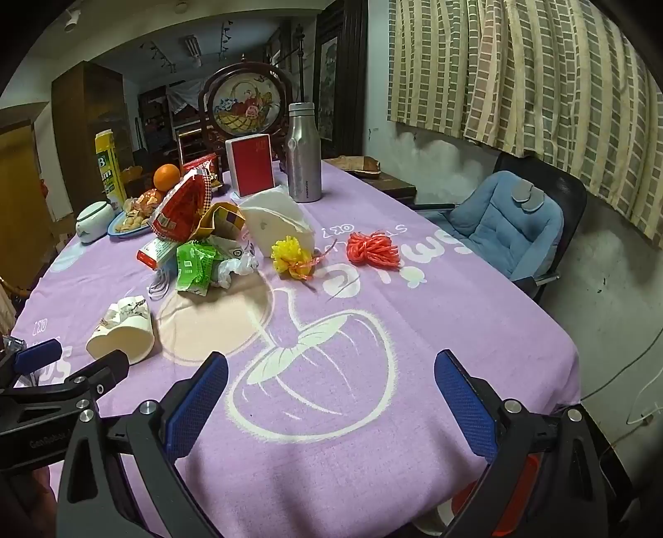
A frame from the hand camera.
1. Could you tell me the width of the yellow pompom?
roughly 57 millimetres
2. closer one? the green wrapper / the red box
the green wrapper
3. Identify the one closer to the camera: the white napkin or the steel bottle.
the white napkin
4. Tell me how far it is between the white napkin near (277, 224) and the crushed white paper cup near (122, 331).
roughly 220 millimetres
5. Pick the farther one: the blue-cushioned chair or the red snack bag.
the blue-cushioned chair
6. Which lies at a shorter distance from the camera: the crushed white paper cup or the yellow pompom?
the crushed white paper cup
